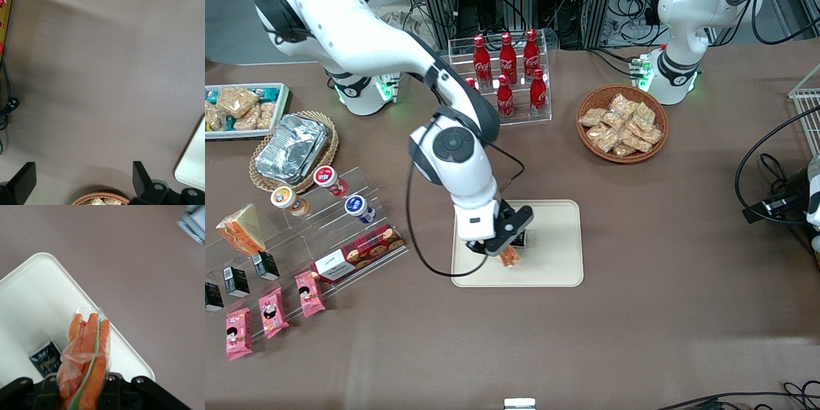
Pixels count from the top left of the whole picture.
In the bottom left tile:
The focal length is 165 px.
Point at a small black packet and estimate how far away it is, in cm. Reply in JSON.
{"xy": [45, 358], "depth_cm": 31.9}
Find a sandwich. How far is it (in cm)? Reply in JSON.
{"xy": [86, 355], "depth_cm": 11.7}
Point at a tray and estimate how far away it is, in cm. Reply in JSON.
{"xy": [15, 316], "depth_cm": 34.7}
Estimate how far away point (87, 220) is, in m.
0.384
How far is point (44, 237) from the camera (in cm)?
37.3
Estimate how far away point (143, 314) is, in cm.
36.9
